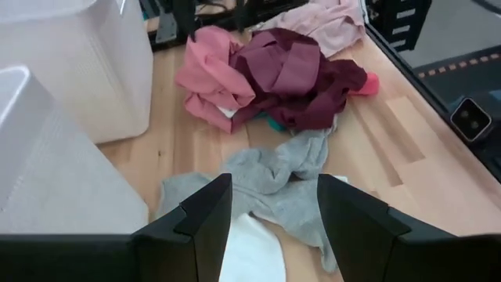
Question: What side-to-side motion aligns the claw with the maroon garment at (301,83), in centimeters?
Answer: right: 6.0cm

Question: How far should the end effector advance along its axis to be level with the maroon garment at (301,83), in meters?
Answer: 0.281m

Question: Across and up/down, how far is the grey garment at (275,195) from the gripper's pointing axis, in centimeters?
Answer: right: 1.6cm, then down: 10.4cm

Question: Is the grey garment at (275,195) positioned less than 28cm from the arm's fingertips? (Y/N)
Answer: Y

